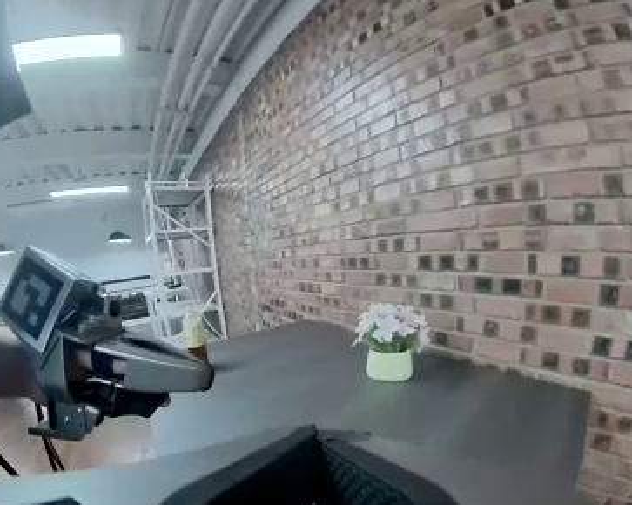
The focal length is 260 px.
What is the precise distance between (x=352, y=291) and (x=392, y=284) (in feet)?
0.69

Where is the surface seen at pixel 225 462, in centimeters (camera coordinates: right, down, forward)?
(-16.3, 36.5, 35.9)

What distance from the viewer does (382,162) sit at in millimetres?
898

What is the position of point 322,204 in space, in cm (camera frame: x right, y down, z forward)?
(3.1, -21.4, 117.6)

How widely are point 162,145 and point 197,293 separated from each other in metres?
1.89

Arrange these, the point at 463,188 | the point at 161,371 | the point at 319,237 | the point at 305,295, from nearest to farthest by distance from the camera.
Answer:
the point at 161,371 < the point at 463,188 < the point at 319,237 < the point at 305,295

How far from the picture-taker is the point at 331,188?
1.12m

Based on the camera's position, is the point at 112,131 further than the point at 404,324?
Yes

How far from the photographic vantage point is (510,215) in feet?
1.89

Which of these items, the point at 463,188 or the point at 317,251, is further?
the point at 317,251

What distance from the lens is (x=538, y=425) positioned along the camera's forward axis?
34.1 cm

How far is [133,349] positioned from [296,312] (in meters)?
1.26

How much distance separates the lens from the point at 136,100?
2.38 meters

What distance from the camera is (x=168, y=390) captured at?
185 millimetres

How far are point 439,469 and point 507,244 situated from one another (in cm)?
54.3

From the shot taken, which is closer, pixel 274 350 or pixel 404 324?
pixel 404 324

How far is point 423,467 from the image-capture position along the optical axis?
12.25 inches

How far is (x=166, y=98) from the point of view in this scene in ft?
6.42

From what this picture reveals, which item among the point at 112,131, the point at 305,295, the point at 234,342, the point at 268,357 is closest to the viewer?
the point at 268,357

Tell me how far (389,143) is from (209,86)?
202.2 cm

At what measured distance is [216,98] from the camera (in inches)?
92.06

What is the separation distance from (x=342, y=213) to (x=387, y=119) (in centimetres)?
39.7

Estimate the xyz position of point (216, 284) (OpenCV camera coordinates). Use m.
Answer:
(-1.014, 0.312, 2.563)
